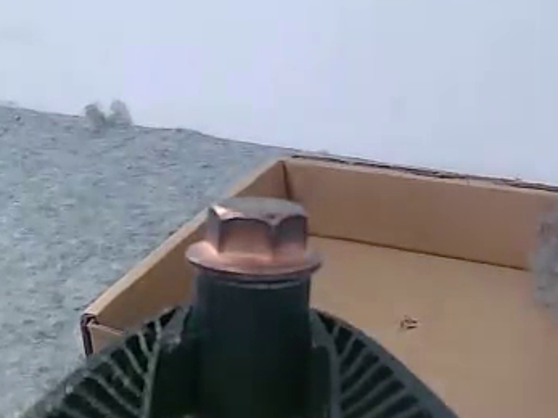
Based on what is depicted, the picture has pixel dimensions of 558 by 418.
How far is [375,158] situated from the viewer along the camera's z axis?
1.507ft

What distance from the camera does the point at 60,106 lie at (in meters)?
0.558

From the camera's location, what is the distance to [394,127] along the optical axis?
1.461ft

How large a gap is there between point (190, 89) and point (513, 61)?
0.217m

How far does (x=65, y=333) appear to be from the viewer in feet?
0.943

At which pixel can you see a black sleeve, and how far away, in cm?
(248,388), 10.7 cm

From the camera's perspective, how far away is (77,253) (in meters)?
0.349

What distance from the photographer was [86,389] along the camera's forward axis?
95 mm

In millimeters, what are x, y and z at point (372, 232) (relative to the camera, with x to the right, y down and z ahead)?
(44, 11, 339)

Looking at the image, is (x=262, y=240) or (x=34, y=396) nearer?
(x=262, y=240)

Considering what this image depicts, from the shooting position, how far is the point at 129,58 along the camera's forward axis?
511 millimetres

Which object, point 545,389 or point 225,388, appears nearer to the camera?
point 225,388

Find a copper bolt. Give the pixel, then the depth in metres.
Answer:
(250,240), 0.106 metres

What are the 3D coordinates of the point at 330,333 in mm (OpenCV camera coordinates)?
(8, 19, 114)

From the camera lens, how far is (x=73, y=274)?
33.0 centimetres

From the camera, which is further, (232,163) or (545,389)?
(232,163)

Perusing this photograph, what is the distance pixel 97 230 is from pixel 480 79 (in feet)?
0.748

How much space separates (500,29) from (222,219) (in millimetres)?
332

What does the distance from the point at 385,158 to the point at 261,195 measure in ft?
0.511
